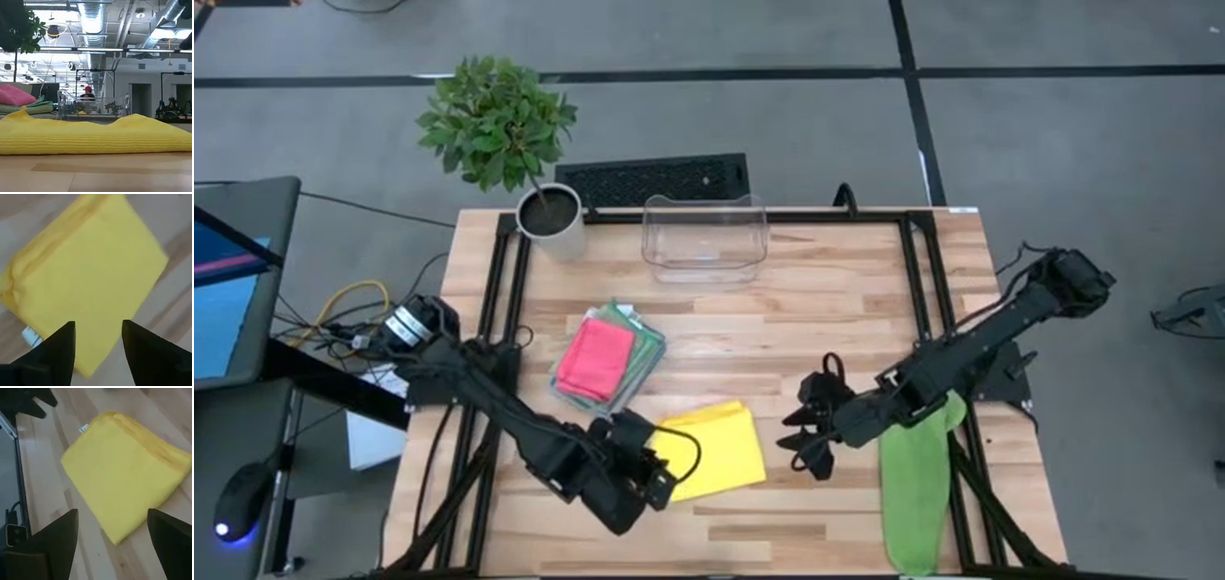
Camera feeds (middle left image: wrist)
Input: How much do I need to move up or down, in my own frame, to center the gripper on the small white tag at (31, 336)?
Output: You need 54 mm down.
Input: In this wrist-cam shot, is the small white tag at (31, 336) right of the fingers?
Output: nope
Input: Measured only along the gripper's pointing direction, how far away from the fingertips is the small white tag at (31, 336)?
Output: 77 mm or so.
